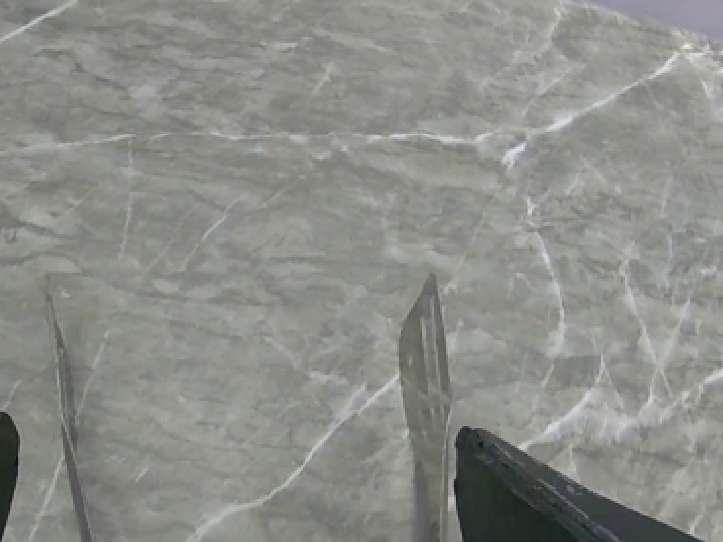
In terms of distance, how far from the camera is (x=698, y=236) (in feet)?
1.199

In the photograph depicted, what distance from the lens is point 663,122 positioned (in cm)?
41.6

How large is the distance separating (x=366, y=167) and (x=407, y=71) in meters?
0.076

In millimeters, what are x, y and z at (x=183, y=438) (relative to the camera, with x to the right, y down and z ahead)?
(-57, 54, 239)

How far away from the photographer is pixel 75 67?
1.118 feet

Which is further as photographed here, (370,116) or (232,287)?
(370,116)

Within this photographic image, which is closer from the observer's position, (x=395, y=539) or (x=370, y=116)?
(x=395, y=539)

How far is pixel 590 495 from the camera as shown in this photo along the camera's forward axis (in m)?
0.109

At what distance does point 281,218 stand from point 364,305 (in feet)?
0.166

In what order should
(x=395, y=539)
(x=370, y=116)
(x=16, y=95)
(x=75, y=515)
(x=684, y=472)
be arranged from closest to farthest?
(x=75, y=515), (x=395, y=539), (x=684, y=472), (x=16, y=95), (x=370, y=116)

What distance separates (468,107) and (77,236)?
20.0 centimetres

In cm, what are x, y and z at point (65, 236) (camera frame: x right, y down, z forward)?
(-11.1, -1.3, 27.9)

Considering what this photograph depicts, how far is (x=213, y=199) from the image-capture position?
0.310 m

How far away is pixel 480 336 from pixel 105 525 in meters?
0.154

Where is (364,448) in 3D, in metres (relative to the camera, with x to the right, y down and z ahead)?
(0.001, 0.059, 0.254)

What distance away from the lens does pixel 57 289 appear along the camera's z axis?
264 mm

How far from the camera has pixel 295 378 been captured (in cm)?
26.5

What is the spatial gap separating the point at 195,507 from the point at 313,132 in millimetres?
184

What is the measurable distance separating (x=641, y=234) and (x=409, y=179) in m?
0.105

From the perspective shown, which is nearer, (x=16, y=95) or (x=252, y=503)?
(x=252, y=503)

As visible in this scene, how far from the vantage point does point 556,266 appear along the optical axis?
33.2 centimetres

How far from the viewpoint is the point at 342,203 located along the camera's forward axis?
0.325 metres

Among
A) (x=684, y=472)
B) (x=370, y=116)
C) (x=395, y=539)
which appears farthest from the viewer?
(x=370, y=116)
